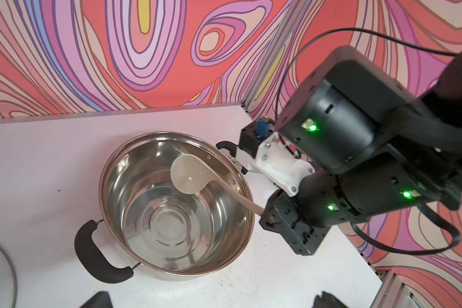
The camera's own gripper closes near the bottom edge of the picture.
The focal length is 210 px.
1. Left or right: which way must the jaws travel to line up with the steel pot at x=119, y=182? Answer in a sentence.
To center on the steel pot at x=119, y=182, the arm must translate left.
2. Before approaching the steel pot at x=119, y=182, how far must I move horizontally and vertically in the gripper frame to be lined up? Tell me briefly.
You'd move 16.3 cm left and 7.4 cm down.
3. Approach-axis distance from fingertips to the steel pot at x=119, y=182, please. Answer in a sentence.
The approach-axis offset between the TCP and the steel pot at x=119, y=182 is 26.6 cm.
